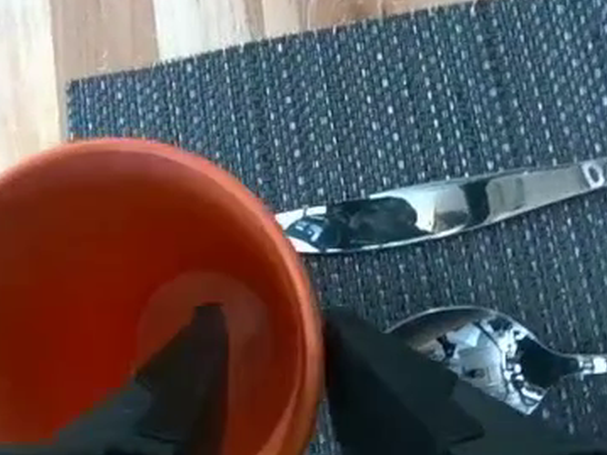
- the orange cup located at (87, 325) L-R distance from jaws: Left by 47 millimetres
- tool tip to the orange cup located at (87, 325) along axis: 25 millimetres
